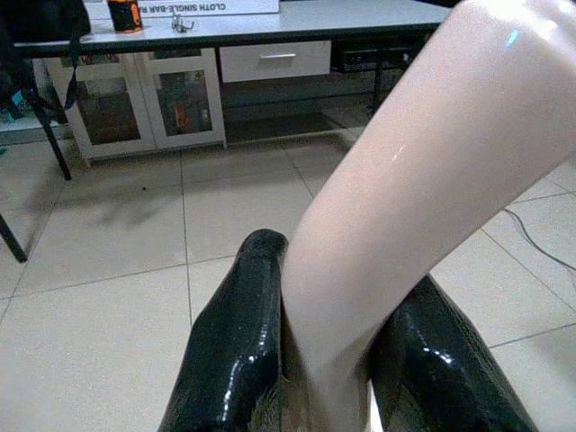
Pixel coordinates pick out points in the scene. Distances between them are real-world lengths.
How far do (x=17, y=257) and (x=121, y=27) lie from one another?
779 millimetres

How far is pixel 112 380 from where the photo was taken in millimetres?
837

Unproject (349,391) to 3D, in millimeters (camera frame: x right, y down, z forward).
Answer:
(12, 34, 69)

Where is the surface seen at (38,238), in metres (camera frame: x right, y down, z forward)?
(-0.855, 0.093, 1.247)

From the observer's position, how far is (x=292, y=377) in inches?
2.70

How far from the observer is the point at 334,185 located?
0.062 metres

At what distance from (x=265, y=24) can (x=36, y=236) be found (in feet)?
3.425

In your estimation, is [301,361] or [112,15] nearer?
[301,361]

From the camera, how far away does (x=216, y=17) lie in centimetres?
105.1

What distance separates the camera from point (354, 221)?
0.058 m

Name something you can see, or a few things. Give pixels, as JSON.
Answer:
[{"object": "pink dustpan handle", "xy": [423, 188]}]

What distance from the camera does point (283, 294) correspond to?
6.6 centimetres

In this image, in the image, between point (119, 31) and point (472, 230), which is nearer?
point (472, 230)

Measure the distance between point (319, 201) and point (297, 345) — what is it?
2.6 centimetres

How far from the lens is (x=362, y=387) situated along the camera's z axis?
71 millimetres

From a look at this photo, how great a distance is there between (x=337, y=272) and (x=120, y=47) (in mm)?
965

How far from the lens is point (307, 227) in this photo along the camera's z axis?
0.223 feet
